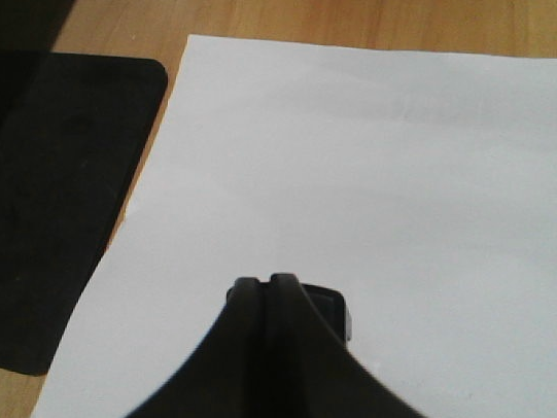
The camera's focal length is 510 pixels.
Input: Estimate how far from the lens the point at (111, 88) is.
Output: ~0.29 metres
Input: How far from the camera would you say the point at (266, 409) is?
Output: ~0.10 metres
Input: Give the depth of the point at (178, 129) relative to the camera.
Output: ~0.28 metres
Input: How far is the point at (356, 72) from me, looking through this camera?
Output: ~0.28 metres
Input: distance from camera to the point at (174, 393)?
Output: ~0.07 metres
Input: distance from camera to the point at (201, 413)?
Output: ~0.07 metres
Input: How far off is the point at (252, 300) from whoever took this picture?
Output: ~0.10 metres
